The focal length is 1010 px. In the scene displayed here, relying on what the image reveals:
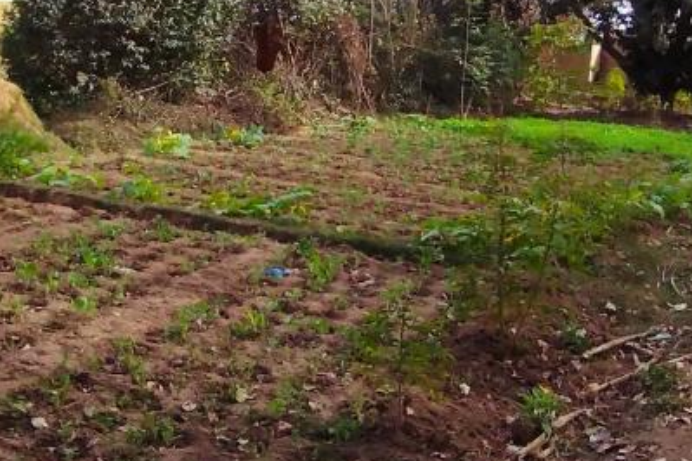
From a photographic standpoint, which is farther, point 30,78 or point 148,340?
point 30,78

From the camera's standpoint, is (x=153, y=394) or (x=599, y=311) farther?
(x=599, y=311)

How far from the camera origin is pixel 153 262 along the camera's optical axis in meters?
5.44

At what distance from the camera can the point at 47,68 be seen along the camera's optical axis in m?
10.2

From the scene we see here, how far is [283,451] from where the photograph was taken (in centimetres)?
339

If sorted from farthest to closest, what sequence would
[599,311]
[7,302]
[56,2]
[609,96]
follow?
[609,96] > [56,2] > [599,311] > [7,302]

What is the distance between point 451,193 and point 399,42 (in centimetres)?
818

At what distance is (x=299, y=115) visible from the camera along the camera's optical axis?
12.6m

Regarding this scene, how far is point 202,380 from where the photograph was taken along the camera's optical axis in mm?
3879

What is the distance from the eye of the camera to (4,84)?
29.6ft

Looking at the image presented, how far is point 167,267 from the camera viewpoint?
17.5 feet

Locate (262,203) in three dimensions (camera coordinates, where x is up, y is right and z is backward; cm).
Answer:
(19, -58, -694)

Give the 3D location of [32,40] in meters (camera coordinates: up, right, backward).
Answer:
(1.97, -3.27, -10.21)

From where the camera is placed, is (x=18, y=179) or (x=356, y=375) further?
(x=18, y=179)

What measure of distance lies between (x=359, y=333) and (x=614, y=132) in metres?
11.0

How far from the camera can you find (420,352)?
348 centimetres

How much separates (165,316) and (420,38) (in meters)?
12.5

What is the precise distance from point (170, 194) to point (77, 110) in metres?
3.55

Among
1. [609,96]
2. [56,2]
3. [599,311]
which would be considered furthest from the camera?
[609,96]

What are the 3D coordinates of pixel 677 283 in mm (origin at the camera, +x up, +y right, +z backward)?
(-317, 2028, -6336)

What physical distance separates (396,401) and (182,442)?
81 cm

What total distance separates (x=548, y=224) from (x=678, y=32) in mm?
14315

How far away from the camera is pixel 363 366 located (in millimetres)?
3859
